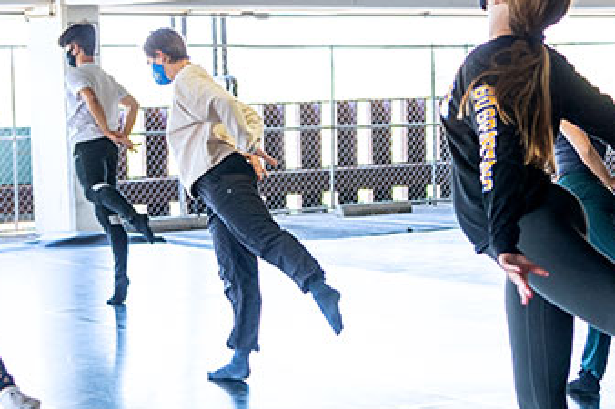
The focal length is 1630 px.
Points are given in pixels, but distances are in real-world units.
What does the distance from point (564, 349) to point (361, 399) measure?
9.27ft

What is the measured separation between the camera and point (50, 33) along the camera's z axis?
609 inches

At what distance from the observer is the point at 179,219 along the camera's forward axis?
15.7m

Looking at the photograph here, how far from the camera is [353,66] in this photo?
1120 inches

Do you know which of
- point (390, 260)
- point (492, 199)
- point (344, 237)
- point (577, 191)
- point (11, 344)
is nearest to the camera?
point (492, 199)

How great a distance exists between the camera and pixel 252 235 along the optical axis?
7.00 m

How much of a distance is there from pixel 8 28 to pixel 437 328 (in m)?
16.1

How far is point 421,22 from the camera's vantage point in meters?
27.0

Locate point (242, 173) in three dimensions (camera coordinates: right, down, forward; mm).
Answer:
(-286, -137, 7236)

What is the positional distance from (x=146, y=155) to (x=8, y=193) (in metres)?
1.74

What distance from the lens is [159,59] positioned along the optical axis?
24.2 feet

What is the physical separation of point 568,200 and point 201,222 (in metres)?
12.3

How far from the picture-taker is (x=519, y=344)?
392cm

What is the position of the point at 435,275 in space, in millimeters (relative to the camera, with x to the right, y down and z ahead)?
(879, 490, 11349)

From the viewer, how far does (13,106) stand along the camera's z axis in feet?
51.3

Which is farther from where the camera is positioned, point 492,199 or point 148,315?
point 148,315

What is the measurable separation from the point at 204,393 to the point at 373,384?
739 mm

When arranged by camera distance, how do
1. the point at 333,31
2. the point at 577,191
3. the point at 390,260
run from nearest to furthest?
the point at 577,191
the point at 390,260
the point at 333,31

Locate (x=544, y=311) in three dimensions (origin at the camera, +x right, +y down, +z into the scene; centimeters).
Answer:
(55, 25, 387)

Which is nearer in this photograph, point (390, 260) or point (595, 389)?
point (595, 389)

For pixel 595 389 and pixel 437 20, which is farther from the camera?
pixel 437 20

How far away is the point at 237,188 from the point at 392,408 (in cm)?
129

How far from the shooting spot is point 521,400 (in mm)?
3931
